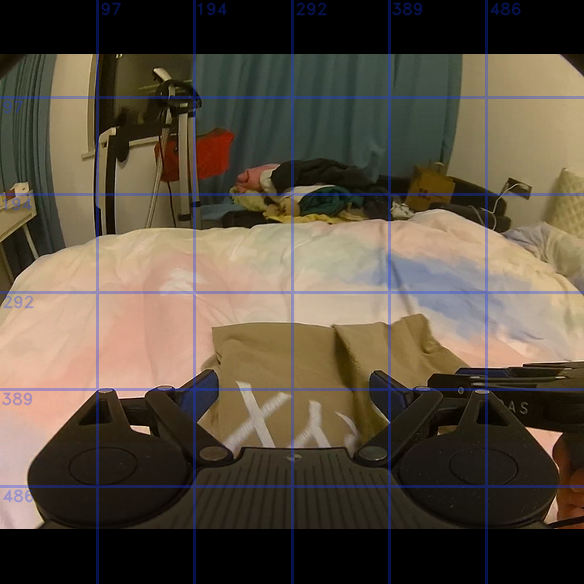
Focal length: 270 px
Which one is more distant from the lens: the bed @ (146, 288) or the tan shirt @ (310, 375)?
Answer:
bed
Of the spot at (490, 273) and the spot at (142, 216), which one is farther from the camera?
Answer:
spot at (142, 216)
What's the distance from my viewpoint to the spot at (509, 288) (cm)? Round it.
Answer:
40
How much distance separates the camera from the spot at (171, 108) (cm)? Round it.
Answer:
66
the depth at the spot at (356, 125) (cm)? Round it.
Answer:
128
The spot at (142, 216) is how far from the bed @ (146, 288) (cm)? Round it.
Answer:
137
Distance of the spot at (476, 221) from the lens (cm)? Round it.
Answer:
106
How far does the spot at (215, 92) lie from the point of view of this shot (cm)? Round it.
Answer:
103
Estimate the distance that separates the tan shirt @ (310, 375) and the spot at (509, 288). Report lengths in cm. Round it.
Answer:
45
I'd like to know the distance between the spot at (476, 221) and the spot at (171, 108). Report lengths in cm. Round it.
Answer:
139
